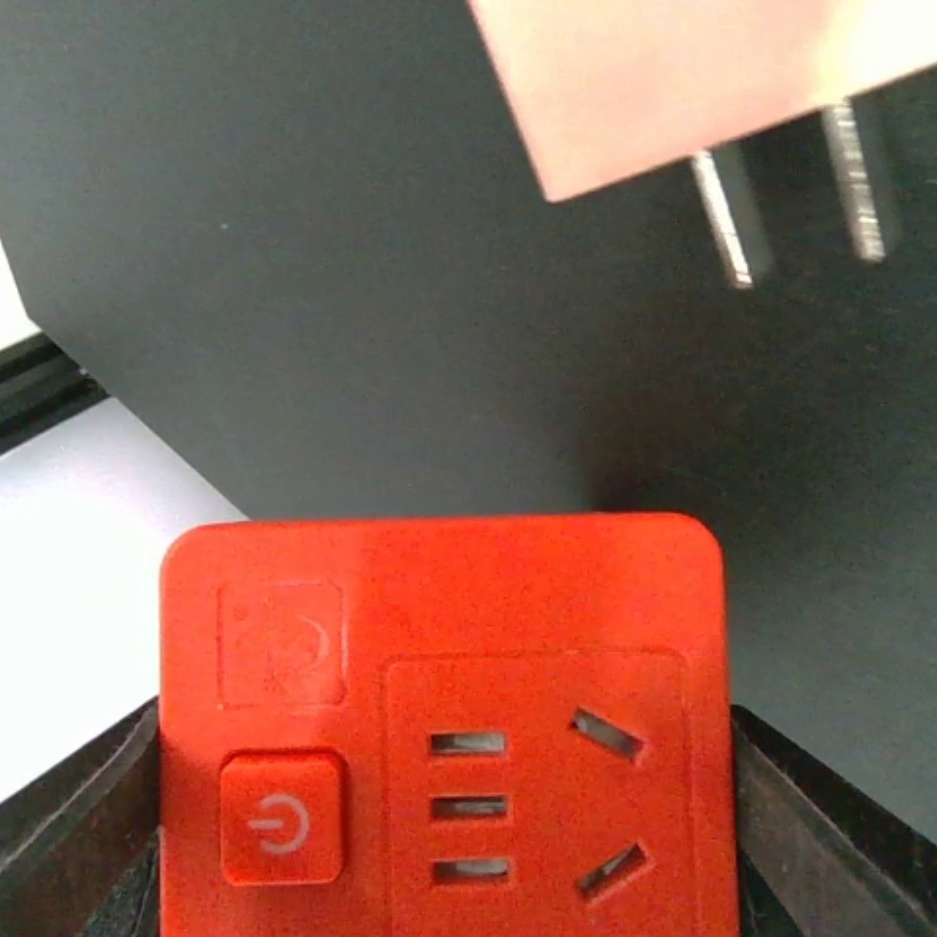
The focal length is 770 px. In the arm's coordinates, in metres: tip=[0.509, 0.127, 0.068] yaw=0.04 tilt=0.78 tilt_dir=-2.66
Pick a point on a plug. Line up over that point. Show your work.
Plug: pixel (440, 727)
Spot straight below the gripper: (676, 510)
Gap right in the picture ≈ 0.007 m, after correcting for the viewing angle (in raw pixels, the point is left of the landing spot)
Gap up in the picture ≈ 0.025 m, after correcting for the viewing angle (in raw pixels, the point is below the landing spot)
Picture right, in the arm's axes = (cos(yaw), sin(yaw)) = (cos(0.04), sin(0.04)) = (0.999, 0.040)
Picture up, in the arm's axes = (-sin(yaw), cos(yaw)) = (-0.040, 0.999)
Move = gap right × picture right + gap up × picture up = 0.007 × (0.999, 0.040) + 0.025 × (-0.040, 0.999) = (0.006, 0.025) m
New position = tip + move = (0.509, 0.127) + (0.006, 0.025) = (0.515, 0.152) m
Distance to move = √(0.006² + 0.025²) = 0.026 m
Already lined up (within 0.02 m)? 0.026 ≥ 0.02, so no
